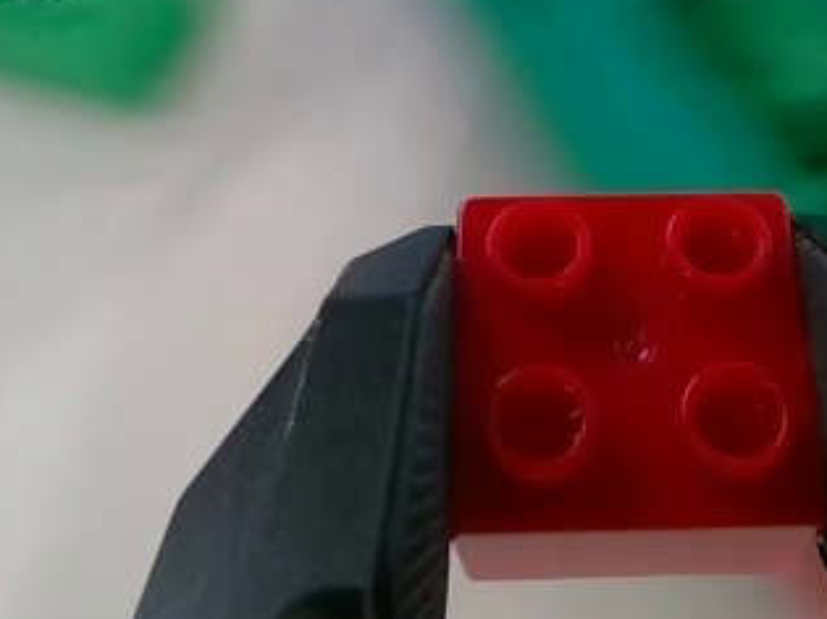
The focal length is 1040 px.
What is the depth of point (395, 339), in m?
0.07
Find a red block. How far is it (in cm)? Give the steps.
Position in the image: (634, 394)
Opposite edges: (634, 199), (640, 529)
Apparent size = √((640 - 634)² + (529 - 199)²) = 330 px
Actual size ≈ 2.8 cm
Distance = focal length · actual size / apparent size = 1040 · 2.8 / 330 = 8.8 cm
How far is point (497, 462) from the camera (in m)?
0.08
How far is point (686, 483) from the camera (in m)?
0.08
